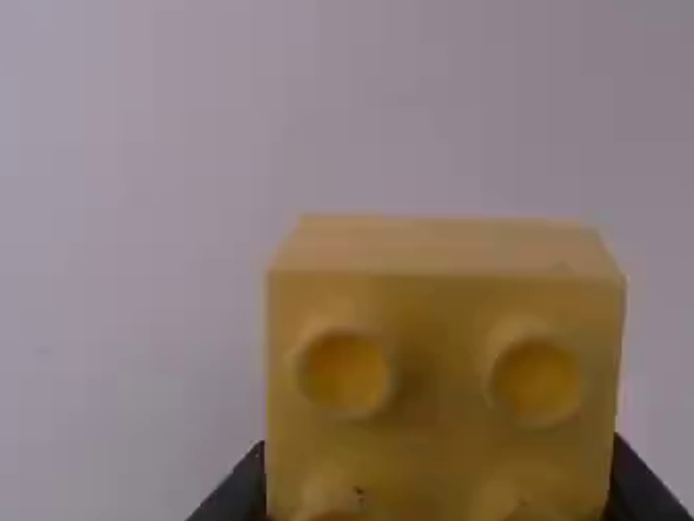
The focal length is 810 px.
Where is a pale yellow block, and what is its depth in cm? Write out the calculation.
Location: (445, 352)
Edge pixels: (269, 425), (612, 434)
Apparent span = sqrt((612 - 269)^2 + (434 - 425)^2) = 343 px
Real span ≈ 3.1 cm
Distance = focal length * real span / apparent span = 810 * 3.1 / 343 = 7.3 cm
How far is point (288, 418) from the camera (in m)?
0.073
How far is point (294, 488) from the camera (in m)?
0.075
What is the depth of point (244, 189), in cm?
24.5
